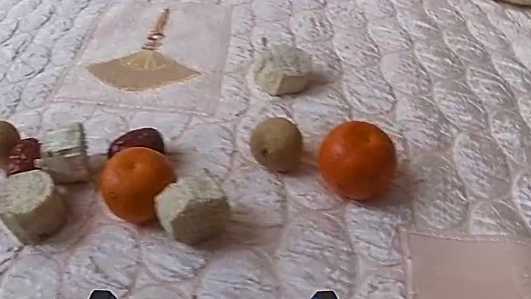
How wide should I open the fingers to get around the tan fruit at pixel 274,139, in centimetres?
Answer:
It measures about 2.3 cm.
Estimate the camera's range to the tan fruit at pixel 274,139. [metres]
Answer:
Depth: 0.200 m.
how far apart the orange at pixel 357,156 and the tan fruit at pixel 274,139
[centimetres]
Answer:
Roughly 3.8 cm.
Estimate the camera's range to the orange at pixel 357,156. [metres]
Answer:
It's 0.180 m away.
